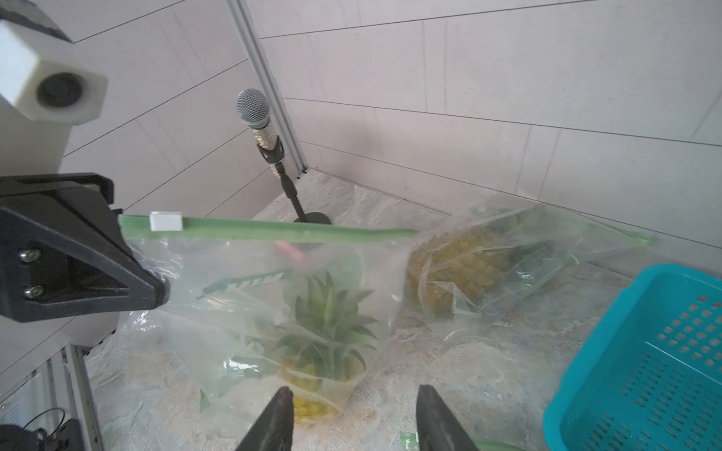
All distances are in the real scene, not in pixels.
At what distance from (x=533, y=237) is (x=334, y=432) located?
15.55 inches

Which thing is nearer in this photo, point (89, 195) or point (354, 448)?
point (89, 195)

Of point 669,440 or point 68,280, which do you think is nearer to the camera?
point 68,280

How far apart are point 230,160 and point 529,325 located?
0.778 meters

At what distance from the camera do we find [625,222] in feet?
1.292

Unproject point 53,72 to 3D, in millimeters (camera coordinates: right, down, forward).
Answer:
(-148, -69, 130)

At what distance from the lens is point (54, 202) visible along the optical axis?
0.156 m

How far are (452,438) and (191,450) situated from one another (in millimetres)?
515

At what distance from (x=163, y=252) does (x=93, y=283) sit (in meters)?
0.054

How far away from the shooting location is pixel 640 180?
0.356m

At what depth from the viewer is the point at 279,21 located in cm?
59.6

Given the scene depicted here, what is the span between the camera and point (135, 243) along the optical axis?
0.150 m

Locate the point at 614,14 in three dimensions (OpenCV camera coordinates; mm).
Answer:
(254, -197, 293)

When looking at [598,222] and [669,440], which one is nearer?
[669,440]

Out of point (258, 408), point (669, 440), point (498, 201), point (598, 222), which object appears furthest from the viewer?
point (498, 201)

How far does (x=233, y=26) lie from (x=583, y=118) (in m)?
0.736

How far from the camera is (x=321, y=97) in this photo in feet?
2.127

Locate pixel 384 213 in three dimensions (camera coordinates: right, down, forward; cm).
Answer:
(5.4, -2.4, 62.8)

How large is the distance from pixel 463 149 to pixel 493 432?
39.5 cm

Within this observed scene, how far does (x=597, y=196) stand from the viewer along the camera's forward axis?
39.6 cm

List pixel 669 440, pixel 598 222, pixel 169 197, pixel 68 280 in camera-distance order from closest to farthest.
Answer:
1. pixel 68 280
2. pixel 669 440
3. pixel 598 222
4. pixel 169 197

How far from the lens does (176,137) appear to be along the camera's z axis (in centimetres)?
64.7

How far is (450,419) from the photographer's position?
0.231 ft
